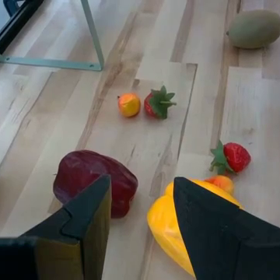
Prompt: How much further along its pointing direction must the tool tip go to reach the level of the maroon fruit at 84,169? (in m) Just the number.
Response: 0.12

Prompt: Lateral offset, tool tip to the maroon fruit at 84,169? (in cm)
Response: left: 4

